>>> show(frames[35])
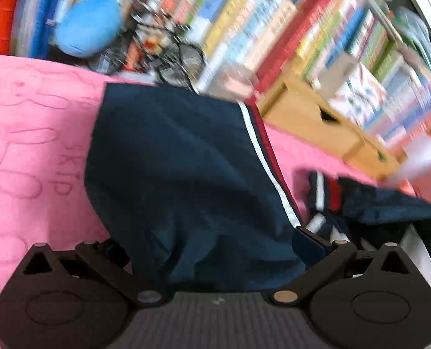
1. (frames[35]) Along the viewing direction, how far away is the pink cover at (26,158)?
121 mm
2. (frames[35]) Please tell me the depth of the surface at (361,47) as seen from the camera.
323 mm
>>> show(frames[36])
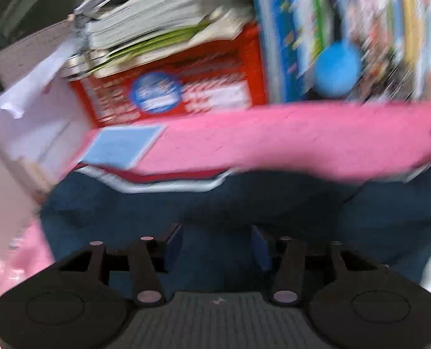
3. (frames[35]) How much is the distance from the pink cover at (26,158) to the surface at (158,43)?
216 mm
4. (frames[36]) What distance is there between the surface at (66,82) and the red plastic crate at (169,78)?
226 mm
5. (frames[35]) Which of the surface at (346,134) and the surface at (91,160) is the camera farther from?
the surface at (346,134)
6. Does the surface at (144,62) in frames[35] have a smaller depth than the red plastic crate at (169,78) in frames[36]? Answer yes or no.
yes
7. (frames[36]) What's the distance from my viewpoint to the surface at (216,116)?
316 mm
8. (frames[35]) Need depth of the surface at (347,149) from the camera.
413 mm
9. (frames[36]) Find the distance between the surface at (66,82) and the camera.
361 mm
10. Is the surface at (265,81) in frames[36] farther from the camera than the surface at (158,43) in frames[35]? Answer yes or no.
yes
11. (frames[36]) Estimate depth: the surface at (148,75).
341 mm
